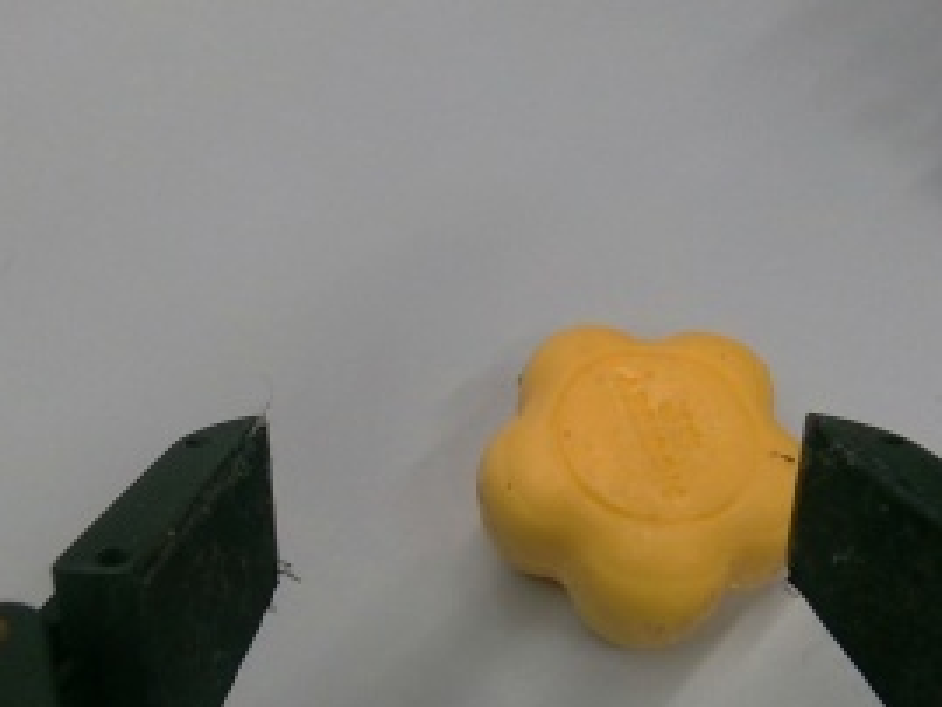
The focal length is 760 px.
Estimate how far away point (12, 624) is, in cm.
6.6
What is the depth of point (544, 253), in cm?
21.5
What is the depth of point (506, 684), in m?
0.152
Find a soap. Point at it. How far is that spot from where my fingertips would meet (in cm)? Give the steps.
Where the fingertips would meet: pixel (520, 470), depth: about 11.4 cm
Soap: pixel (632, 477), depth: about 13.7 cm
Ahead = object depth - fingertip depth = 13.7 - 11.4 = 2.3 cm
Right of the fingertips: about 2.2 cm
Down from the fingertips: about 0.3 cm
Distance = sqrt(ahead^2 + right^2 + down^2) = sqrt(2.3^2 + 2.2^2 + 0.3^2) = 3.2 cm
